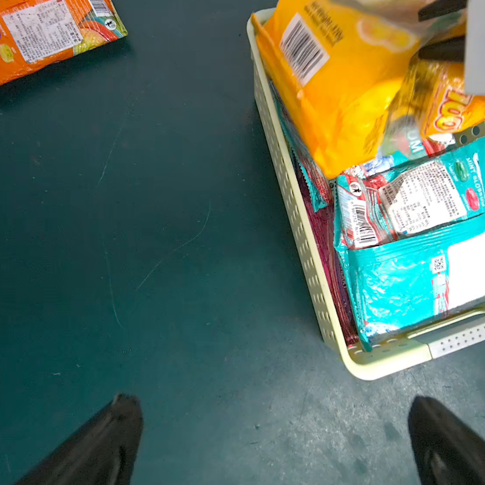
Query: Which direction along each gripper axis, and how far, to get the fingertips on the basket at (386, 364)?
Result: Right by 78 millimeters, then down by 73 millimeters, then forward by 87 millimeters
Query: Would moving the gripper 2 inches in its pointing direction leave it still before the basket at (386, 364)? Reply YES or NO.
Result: YES
